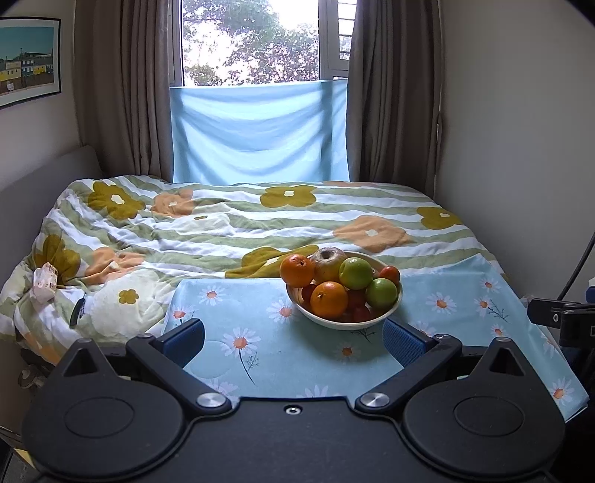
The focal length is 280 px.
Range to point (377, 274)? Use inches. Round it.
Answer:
19 inches
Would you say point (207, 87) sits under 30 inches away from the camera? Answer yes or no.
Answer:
no
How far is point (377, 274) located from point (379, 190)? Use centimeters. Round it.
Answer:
104 centimeters
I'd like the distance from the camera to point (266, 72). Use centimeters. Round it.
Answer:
142 centimeters
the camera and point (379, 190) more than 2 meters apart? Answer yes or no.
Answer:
no
